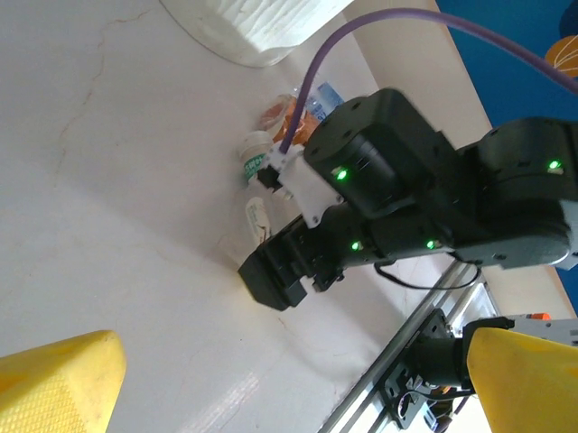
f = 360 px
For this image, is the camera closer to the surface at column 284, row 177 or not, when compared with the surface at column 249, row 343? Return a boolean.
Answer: True
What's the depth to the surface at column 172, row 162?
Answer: Approximately 13.8 inches.
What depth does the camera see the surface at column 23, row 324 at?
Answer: Approximately 9.5 inches.
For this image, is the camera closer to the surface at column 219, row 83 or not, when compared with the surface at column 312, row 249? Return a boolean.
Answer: False
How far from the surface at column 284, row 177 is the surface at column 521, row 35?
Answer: Approximately 21.0 inches.
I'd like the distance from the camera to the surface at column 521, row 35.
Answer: Approximately 22.4 inches.
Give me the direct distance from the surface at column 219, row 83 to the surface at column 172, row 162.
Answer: Approximately 5.0 inches.
